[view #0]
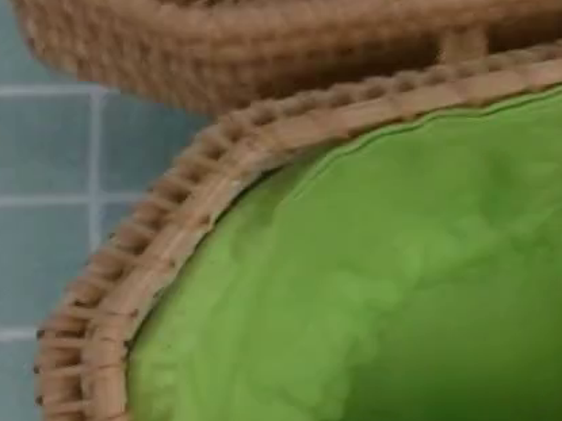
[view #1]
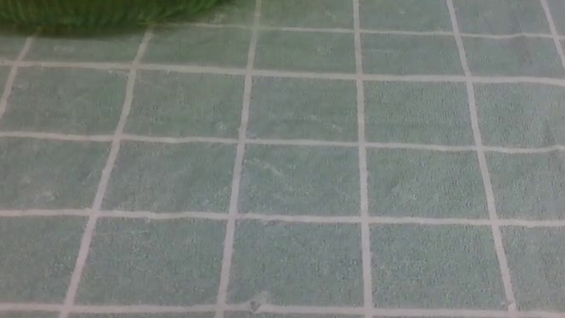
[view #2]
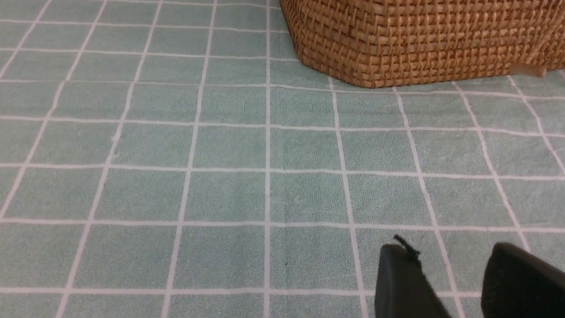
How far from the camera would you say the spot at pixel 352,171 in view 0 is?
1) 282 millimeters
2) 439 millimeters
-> 1
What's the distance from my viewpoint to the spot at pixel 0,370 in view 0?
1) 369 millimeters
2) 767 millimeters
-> 1
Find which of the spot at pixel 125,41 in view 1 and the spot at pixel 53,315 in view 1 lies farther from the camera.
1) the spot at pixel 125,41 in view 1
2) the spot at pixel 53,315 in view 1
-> 1
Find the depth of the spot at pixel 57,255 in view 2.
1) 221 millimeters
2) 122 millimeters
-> 1
